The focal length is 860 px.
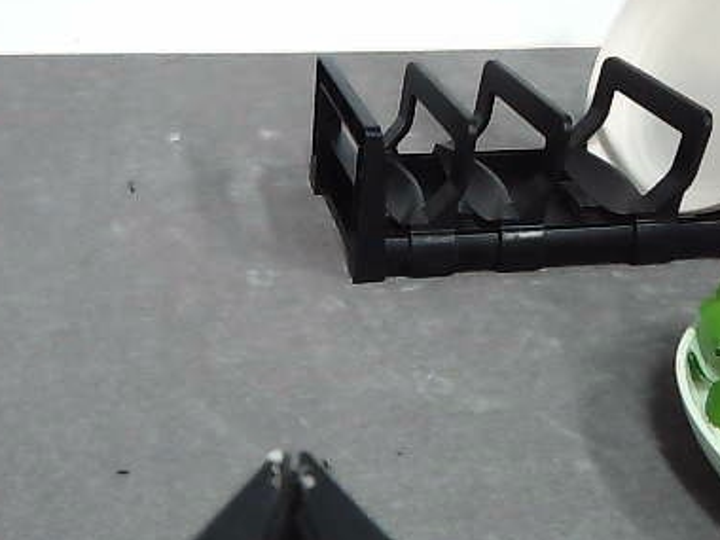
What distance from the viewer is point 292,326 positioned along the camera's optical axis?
1.263 feet

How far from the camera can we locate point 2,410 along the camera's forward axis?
0.318m

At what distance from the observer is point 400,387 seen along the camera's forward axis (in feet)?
1.154

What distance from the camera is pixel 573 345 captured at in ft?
1.275

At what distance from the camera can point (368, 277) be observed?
1.390 ft

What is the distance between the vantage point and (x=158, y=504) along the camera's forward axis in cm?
28.4

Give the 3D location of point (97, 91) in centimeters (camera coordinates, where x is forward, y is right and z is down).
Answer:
(64.1, -19.7, -13.4)

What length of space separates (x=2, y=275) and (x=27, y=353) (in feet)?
0.224

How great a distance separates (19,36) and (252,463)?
54.0cm

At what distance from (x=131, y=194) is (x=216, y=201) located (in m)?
0.050

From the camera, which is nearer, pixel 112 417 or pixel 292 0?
pixel 112 417

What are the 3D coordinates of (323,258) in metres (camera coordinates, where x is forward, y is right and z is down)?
(0.442, -0.019, -0.006)

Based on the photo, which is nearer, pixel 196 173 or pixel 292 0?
pixel 196 173

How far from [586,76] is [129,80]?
1.239 feet

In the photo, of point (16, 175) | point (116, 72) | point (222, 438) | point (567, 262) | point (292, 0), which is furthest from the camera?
point (292, 0)

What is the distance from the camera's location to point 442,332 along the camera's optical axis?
390mm

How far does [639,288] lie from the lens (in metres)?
0.438

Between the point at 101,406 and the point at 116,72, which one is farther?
the point at 116,72

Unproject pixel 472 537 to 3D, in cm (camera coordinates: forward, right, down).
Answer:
(28.6, 3.7, 8.9)

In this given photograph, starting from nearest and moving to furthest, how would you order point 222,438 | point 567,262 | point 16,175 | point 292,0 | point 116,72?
1. point 222,438
2. point 567,262
3. point 16,175
4. point 116,72
5. point 292,0

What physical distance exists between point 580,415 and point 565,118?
0.622 feet

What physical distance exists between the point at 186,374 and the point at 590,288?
206 mm

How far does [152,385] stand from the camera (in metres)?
0.339
